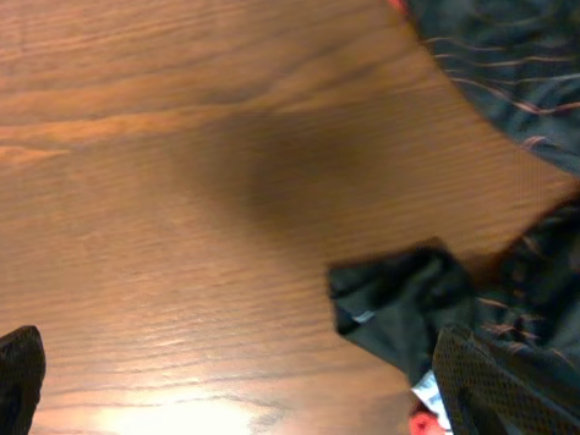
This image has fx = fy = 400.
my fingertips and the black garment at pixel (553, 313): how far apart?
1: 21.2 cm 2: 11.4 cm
1: 21.2 cm
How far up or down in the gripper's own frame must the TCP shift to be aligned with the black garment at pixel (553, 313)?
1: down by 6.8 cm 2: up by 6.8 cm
1: down by 6.8 cm
